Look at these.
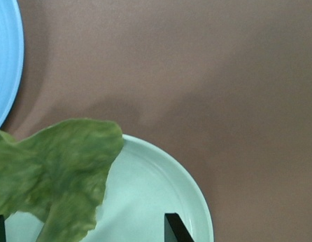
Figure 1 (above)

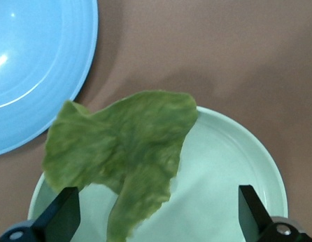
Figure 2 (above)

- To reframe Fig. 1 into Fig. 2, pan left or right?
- Left.
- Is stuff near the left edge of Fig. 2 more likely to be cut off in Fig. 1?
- Yes.
